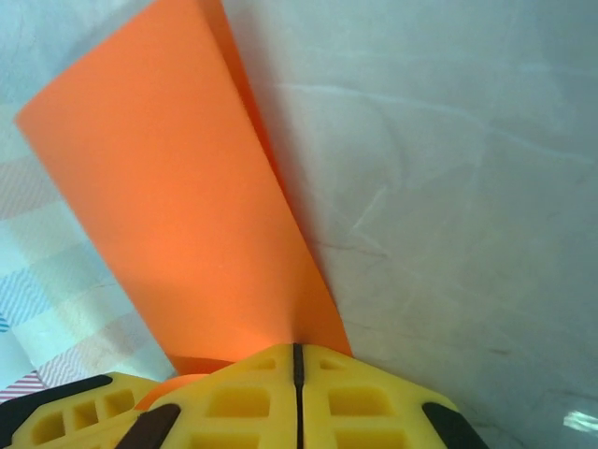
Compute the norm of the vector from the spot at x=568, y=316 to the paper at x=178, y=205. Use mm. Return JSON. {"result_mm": 81}
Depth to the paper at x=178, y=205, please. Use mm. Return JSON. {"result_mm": 92}
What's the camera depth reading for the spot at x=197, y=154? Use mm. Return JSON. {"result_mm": 79}
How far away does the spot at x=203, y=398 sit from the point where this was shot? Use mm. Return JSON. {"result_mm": 64}
